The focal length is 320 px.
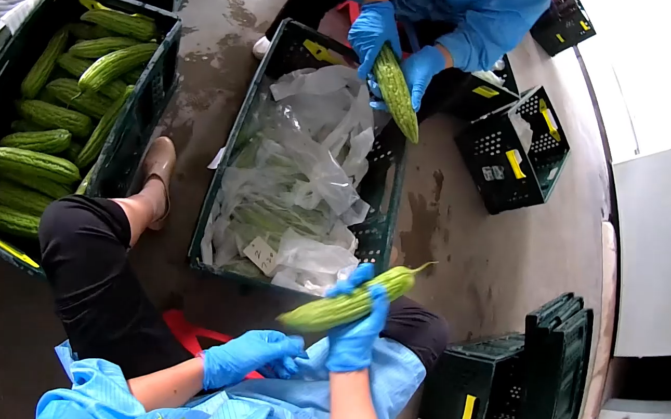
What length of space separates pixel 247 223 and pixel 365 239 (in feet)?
0.959

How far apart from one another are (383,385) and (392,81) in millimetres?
543

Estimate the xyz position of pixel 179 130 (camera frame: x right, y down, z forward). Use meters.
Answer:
(-0.436, -0.219, 0.804)

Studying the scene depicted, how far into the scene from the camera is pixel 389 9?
54.7 cm

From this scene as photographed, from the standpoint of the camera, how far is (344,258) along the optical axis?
75.8 centimetres

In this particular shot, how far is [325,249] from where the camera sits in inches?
29.67

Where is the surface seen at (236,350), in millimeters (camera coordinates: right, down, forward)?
(-137, 198, 403)

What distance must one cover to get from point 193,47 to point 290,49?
0.343m

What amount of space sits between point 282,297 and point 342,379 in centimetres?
48.8

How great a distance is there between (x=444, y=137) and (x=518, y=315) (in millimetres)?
969

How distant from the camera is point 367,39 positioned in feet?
1.870

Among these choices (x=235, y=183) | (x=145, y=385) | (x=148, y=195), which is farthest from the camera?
(x=235, y=183)

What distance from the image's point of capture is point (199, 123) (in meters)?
0.833

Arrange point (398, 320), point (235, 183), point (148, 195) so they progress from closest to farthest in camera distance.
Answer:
1. point (398, 320)
2. point (148, 195)
3. point (235, 183)

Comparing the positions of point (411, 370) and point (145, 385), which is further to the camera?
point (411, 370)

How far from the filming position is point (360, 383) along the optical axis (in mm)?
442

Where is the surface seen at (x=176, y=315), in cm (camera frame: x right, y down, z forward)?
(-38.8, 26.3, 68.6)

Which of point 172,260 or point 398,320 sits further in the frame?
point 172,260

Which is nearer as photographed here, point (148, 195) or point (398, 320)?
point (398, 320)

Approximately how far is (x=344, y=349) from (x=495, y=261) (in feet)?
3.631

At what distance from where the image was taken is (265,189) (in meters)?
0.814

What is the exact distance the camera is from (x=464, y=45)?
1.973 feet

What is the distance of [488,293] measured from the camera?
125.8 cm
